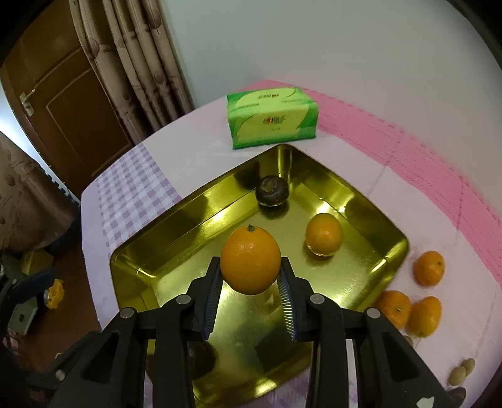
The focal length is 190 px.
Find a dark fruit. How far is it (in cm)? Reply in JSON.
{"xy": [272, 190], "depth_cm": 20.3}
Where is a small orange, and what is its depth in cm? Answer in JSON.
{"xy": [250, 260], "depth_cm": 9.8}
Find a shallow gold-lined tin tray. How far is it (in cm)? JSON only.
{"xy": [154, 266], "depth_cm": 19.7}
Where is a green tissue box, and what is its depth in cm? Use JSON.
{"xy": [274, 115], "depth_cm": 24.4}
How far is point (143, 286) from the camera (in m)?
0.185
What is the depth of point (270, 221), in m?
0.208
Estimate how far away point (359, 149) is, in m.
0.255
